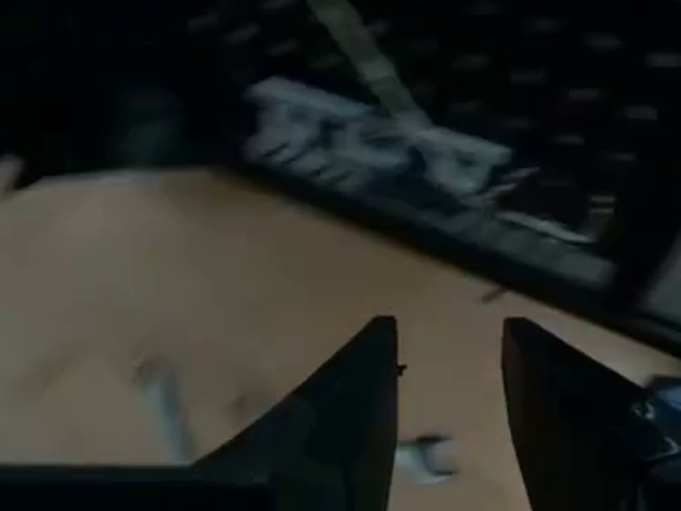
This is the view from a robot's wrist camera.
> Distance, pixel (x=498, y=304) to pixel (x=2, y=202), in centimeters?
38.6 cm
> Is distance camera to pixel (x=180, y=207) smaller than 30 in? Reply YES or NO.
YES
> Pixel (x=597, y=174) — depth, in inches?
13.5 in
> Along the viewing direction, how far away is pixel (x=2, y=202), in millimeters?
487 mm
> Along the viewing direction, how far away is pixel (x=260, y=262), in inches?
17.3 in
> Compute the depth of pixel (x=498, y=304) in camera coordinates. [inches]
16.1 in
